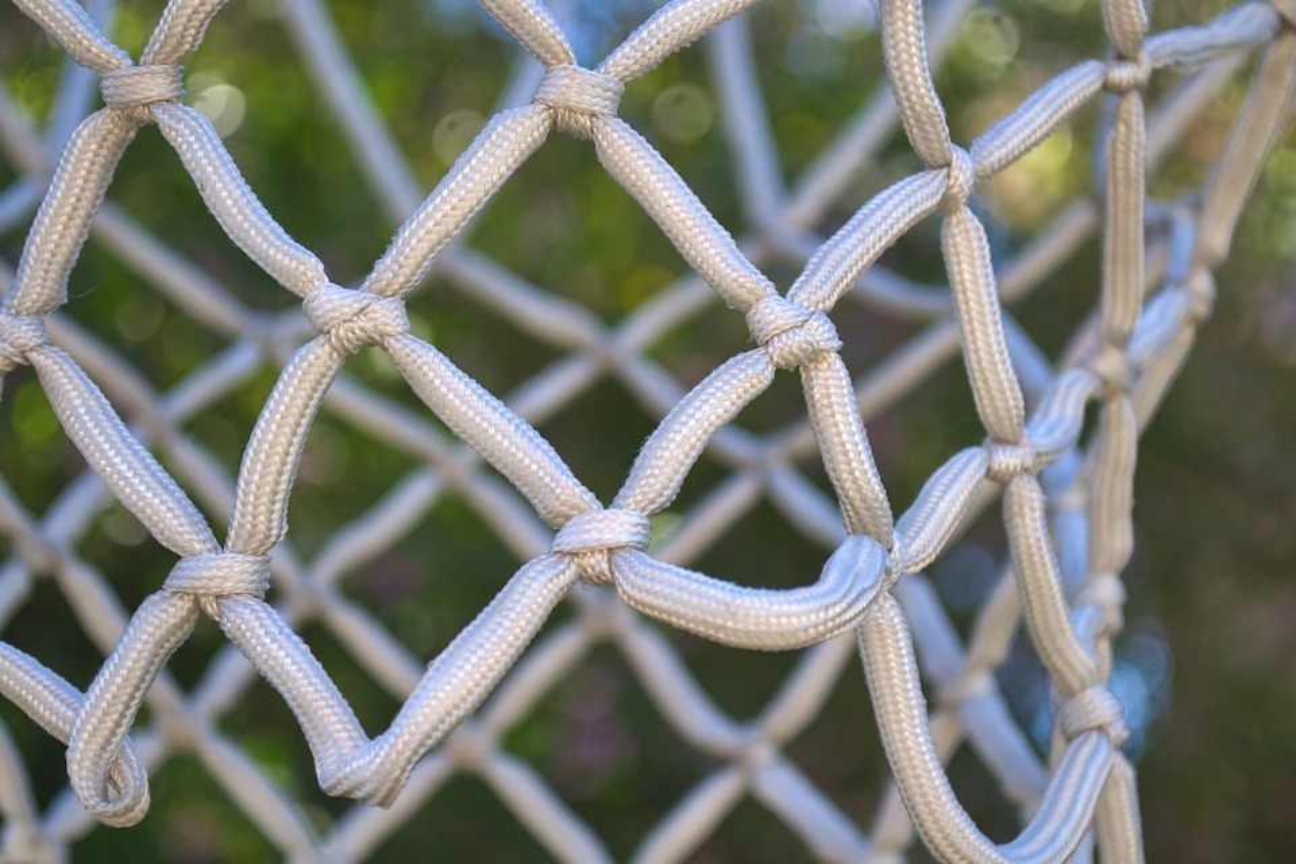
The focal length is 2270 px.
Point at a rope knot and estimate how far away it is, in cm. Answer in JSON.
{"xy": [219, 578], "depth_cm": 37.5}
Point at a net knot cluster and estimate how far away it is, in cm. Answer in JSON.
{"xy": [791, 331], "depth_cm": 37.5}
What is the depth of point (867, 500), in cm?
37.5
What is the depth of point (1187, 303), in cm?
49.4
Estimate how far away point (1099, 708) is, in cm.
44.2
